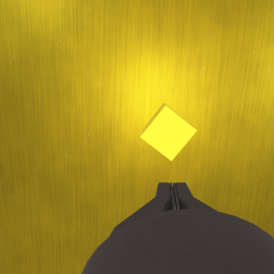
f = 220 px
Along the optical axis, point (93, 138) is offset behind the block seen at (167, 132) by 0.05 metres.
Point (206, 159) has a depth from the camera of 0.26 metres.
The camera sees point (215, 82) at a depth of 0.24 metres.
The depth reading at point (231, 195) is 0.27 metres.
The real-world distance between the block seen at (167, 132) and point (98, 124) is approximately 0.09 metres.
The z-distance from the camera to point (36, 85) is 0.26 metres.
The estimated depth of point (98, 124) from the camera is 0.26 metres.
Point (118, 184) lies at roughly 0.28 metres from the camera.
